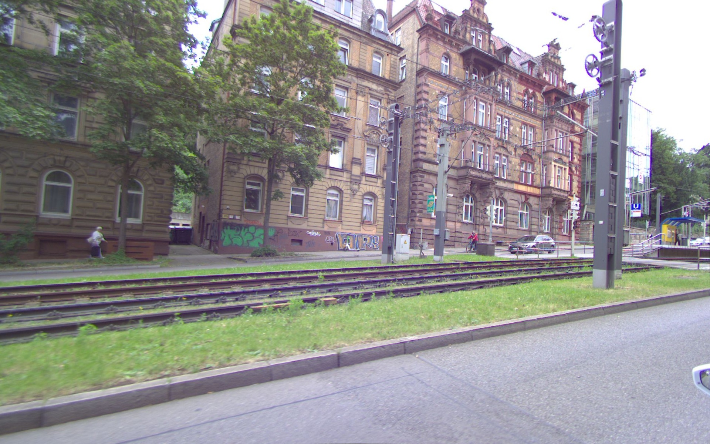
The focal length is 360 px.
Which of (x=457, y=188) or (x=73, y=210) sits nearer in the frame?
(x=73, y=210)

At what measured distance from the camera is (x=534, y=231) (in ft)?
127

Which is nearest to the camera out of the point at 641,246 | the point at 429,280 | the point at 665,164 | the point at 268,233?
the point at 429,280

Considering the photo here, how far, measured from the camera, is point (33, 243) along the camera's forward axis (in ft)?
56.1

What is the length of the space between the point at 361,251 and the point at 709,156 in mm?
88669

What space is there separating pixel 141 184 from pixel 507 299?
19.6m

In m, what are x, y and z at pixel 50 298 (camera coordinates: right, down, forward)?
(-6.02, 1.40, 7.14)

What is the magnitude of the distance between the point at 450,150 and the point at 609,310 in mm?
26981

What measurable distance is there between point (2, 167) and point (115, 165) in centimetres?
431

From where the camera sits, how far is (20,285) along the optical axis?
8.02 m

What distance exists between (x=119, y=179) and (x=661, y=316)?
18.8 meters

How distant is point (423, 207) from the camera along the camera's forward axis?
30.3 metres

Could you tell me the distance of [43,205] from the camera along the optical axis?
1778cm

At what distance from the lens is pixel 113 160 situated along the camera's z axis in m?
15.4

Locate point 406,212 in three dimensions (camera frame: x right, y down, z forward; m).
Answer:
(4.13, -0.97, 30.58)

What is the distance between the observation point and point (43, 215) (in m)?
17.4

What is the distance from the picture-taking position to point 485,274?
11968 mm

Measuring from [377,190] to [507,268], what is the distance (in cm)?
1578

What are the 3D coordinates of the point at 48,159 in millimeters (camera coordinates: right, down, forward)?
(-14771, -3000, 17377)

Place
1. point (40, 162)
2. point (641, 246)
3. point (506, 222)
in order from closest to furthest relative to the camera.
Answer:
point (40, 162), point (641, 246), point (506, 222)

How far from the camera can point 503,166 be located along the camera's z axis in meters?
36.5

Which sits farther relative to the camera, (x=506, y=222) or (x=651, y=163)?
(x=651, y=163)

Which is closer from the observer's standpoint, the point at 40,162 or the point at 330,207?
the point at 40,162
